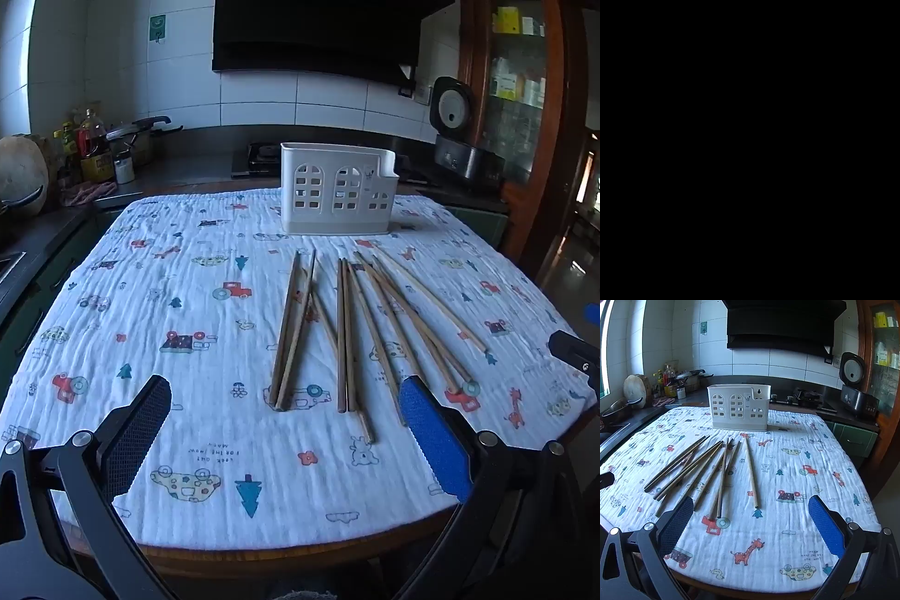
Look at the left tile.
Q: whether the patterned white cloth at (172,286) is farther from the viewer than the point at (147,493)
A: Yes
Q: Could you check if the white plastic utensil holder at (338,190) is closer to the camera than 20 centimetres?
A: No
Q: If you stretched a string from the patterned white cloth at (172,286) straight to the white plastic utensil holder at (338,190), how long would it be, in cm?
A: It's about 28.0 centimetres.
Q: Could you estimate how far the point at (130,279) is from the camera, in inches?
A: Around 13.2 inches.
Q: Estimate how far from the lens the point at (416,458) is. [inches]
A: The point at (416,458) sits about 7.3 inches away.
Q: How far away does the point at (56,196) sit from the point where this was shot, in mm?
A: Approximately 603 millimetres.
